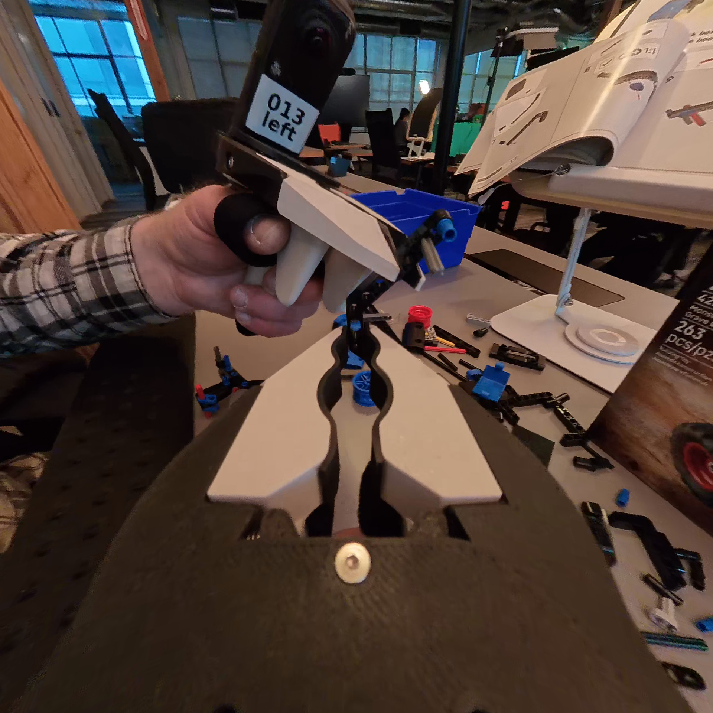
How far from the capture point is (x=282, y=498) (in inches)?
2.53

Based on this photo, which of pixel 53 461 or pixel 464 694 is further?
pixel 53 461

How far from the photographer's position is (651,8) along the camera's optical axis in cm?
30.1

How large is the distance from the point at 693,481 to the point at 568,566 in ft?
0.776

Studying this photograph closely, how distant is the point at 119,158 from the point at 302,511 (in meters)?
6.631

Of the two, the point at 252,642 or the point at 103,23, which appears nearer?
the point at 252,642

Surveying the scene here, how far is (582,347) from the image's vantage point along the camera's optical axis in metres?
0.344

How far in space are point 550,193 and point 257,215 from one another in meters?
0.316

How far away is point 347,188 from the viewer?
44.01 inches

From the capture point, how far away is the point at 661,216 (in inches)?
9.94

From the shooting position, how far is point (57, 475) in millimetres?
212

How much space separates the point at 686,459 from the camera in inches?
7.72

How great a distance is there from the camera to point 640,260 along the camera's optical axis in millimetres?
1681

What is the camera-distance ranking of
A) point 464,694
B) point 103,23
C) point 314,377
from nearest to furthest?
point 464,694 < point 314,377 < point 103,23

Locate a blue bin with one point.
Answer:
(416, 216)

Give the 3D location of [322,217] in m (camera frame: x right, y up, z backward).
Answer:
(-0.014, 0.056, -0.119)

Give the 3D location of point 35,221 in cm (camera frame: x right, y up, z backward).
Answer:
(-51.9, 21.8, -48.3)

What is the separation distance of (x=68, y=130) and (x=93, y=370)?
588.0 centimetres
